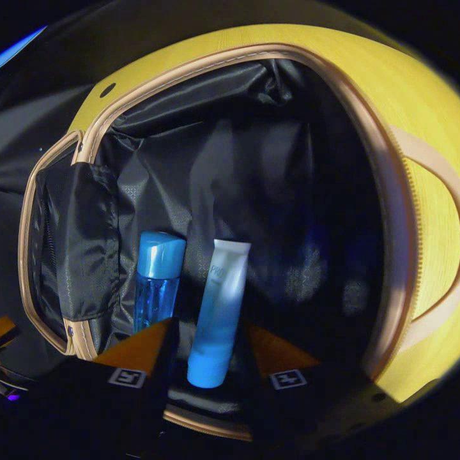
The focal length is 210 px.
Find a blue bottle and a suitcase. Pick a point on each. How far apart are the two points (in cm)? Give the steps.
Blue bottle: pixel (158, 283), depth ≈ 14.8 cm
Suitcase: pixel (241, 160), depth ≈ 15.1 cm
Gap across the image ≈ 12.7 cm
Depth gap = 15.1 − 14.8 = 0.3 cm
Distance = √(gap across the image² + depth gap²) = √(12.7² + 0.3²) = 12.7 cm
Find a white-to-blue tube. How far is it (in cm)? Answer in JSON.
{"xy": [219, 312], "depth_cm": 12.0}
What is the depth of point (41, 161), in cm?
26.8
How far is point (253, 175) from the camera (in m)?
0.146
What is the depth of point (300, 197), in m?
0.126
